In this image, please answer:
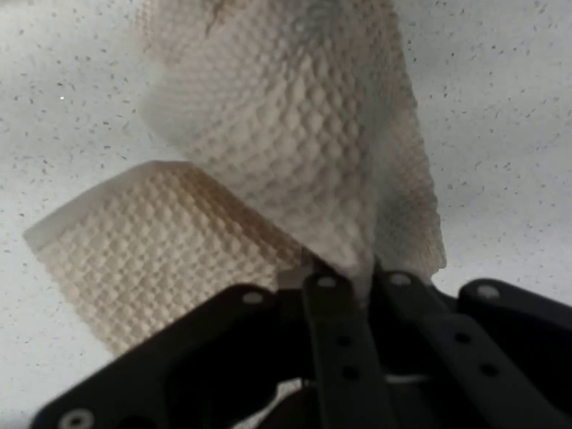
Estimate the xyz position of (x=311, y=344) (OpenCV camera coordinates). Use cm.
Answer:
(0.5, 2.4, 9.9)

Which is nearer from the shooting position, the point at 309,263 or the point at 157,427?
the point at 157,427

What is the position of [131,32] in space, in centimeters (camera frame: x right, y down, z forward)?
(-7.8, -9.3, 26.5)

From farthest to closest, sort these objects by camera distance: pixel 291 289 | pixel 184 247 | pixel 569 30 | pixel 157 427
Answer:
pixel 569 30 > pixel 184 247 > pixel 291 289 > pixel 157 427

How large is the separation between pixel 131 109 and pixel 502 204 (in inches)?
9.87

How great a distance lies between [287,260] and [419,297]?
4.3cm

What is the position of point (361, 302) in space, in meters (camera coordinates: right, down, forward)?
(0.018, 0.021, 0.134)

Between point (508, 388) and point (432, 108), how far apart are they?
25.5 centimetres

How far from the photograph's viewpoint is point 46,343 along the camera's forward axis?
0.389 metres

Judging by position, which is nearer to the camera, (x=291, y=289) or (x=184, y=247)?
(x=291, y=289)

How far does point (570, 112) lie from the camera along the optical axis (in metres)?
0.338

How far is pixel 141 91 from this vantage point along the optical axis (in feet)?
0.938

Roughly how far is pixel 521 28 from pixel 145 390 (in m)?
0.287

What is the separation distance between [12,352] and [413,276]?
35.9 centimetres

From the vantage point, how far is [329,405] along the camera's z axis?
8.2 cm

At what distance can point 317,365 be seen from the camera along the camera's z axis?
0.306 feet

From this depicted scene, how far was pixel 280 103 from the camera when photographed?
140 mm

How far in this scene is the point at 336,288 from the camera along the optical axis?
128mm

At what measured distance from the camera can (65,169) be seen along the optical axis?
12.06 inches

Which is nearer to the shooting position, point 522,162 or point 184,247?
point 184,247

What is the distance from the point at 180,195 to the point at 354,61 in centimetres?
6.3

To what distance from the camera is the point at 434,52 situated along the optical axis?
0.299 m

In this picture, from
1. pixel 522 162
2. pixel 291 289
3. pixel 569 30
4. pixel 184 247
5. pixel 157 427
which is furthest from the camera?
pixel 522 162
